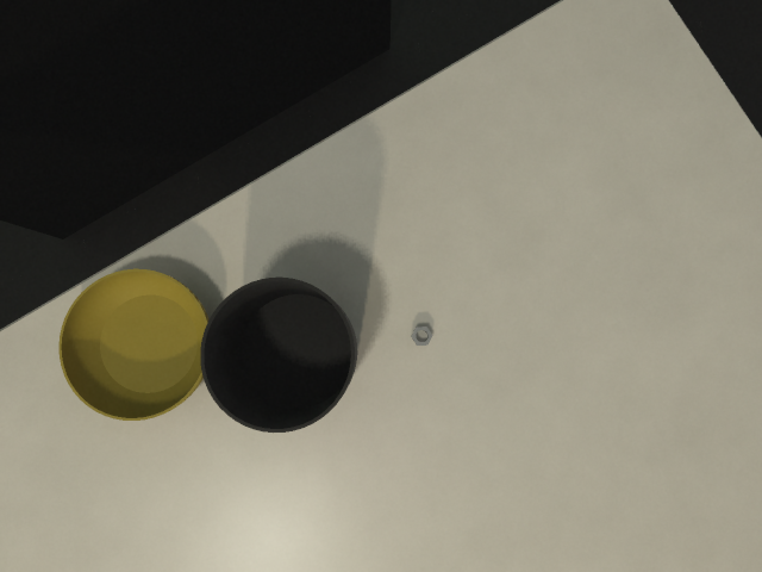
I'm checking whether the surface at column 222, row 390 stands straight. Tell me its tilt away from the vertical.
0°.
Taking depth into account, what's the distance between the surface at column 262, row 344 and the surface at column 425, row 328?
114 millimetres.
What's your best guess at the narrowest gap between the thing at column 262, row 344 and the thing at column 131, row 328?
11 millimetres.
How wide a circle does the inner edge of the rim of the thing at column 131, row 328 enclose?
95 millimetres.
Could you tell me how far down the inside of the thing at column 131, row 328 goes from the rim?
24 millimetres.
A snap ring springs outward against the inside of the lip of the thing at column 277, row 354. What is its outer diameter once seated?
83 millimetres.
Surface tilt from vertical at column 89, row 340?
50°.
